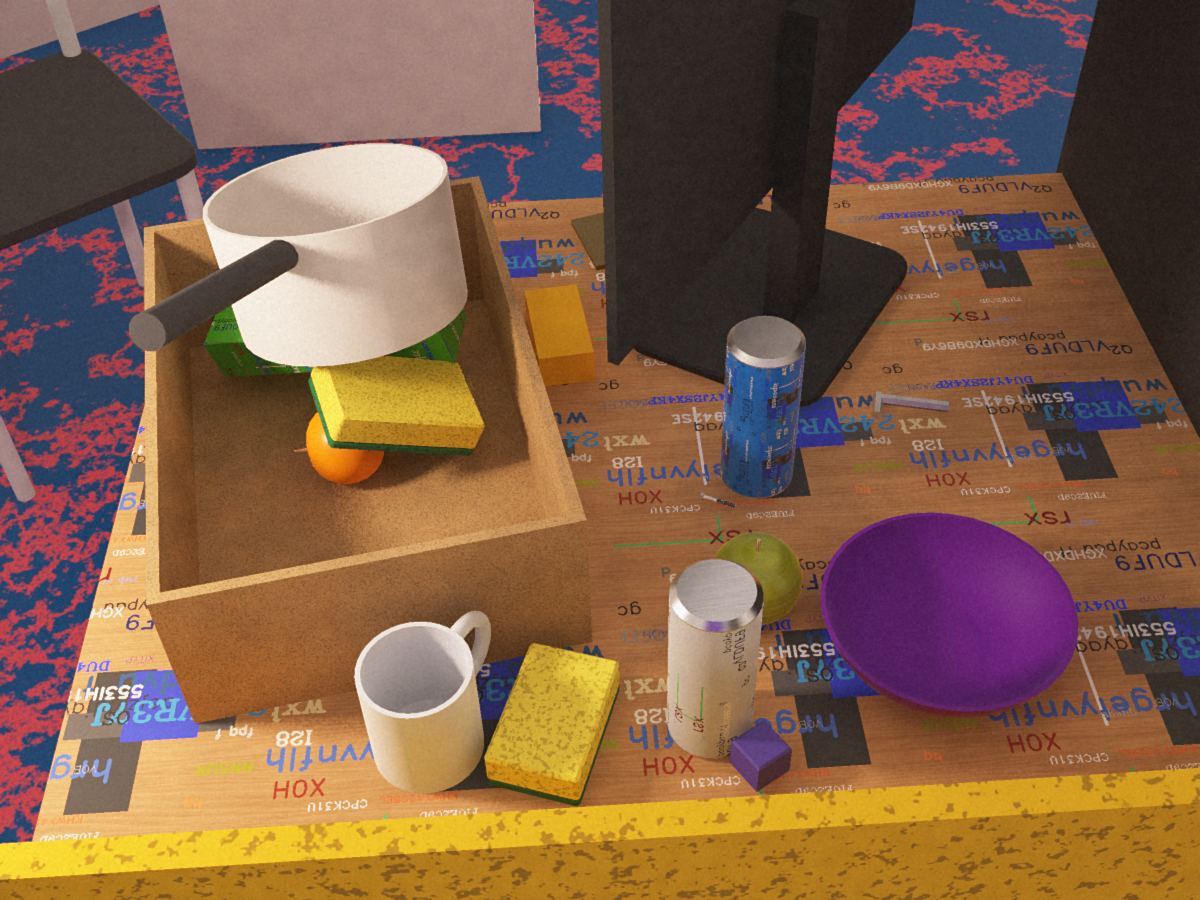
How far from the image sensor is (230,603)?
0.815m

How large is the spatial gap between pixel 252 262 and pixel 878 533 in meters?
0.441

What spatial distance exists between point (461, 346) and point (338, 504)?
0.191 meters

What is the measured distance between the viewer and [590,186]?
2721 millimetres

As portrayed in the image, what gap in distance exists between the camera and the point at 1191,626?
919 millimetres

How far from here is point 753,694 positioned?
0.832 metres

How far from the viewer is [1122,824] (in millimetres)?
712

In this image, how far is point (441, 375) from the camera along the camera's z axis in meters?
1.018

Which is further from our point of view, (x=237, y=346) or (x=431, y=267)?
(x=237, y=346)

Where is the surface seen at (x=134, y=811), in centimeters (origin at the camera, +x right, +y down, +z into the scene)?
(-28.1, 21.9, 84.0)

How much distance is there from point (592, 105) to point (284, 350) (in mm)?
2104

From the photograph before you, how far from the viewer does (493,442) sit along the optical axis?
1.054 m

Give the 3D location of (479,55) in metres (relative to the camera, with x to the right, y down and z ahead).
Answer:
(-0.237, -0.775, 2.732)

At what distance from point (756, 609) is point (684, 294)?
0.450 meters

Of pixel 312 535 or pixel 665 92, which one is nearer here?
pixel 665 92

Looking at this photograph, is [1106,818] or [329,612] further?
[329,612]

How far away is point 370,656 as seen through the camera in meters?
0.827
